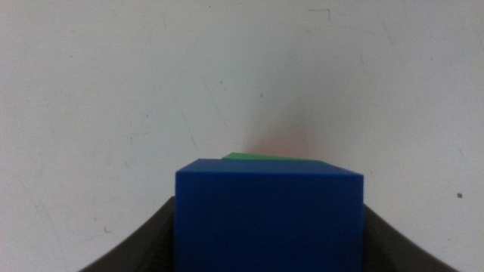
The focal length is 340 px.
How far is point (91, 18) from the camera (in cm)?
24.4
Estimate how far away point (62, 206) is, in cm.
23.3
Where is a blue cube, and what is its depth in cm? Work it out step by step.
Position in the image: (269, 212)
Endpoints: (175, 215), (363, 215)
Apparent size = 363 - 175 = 188 px
True size ≈ 5.3 cm
Distance from the camera = focal length * true size / apparent size = 340 * 5.3 / 188 = 9.6 cm
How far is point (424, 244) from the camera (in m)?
0.23
